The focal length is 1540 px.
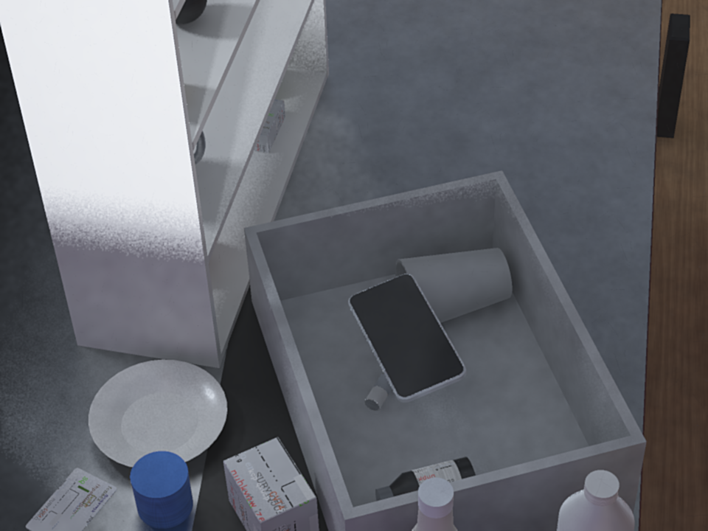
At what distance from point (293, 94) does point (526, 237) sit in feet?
1.565

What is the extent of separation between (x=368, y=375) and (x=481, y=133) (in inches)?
16.72

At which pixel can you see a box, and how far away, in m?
(270, 490), 1.505 m

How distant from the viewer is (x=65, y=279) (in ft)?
5.433

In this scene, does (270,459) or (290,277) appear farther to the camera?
(290,277)

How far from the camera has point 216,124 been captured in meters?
1.738

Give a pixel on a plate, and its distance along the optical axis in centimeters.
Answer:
(157,411), 166.2 centimeters

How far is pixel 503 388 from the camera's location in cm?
167.1

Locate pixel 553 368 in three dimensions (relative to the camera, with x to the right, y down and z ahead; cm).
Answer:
(21.7, 11.2, 167.7)

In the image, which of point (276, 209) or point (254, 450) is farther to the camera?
point (276, 209)

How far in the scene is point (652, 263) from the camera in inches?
111.69

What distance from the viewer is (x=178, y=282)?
1618 millimetres

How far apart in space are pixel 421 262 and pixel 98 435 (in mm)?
395

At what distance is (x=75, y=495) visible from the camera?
62.72 inches

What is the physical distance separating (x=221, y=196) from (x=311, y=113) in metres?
0.364

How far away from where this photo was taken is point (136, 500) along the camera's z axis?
5.077 feet

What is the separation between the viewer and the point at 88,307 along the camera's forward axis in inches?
66.24

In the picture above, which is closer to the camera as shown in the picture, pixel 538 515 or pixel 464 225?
pixel 538 515

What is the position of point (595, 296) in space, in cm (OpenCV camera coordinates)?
(27.7, 3.5, 176.7)
